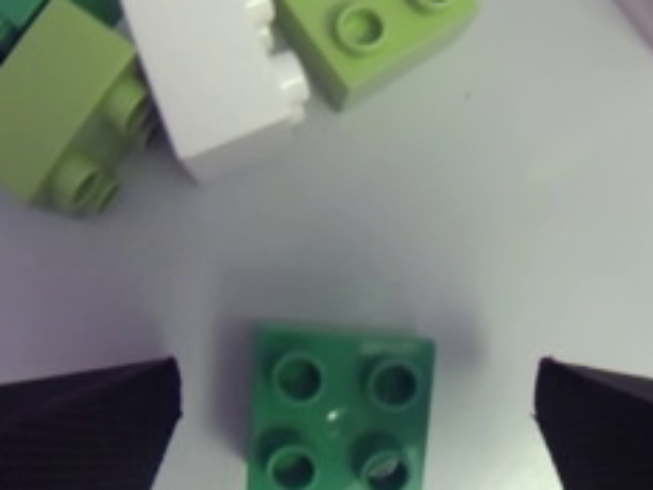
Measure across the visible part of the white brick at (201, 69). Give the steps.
True size: about 2.0 cm
Endpoints: (152, 89), (270, 42)
Size in the image = sqrt((270 - 152)^2 + (89 - 42)^2) = 127 px
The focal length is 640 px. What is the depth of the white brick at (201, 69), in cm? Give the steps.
Distance = focal length * true size / size in the image = 640 * 2.0 / 127 = 10.1 cm
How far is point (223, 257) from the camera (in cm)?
12.5
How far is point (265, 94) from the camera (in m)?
0.098
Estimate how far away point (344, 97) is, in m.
0.119
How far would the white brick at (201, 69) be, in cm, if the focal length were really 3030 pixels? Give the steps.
Distance = focal length * true size / size in the image = 3030 * 2.0 / 127 = 47.7 cm
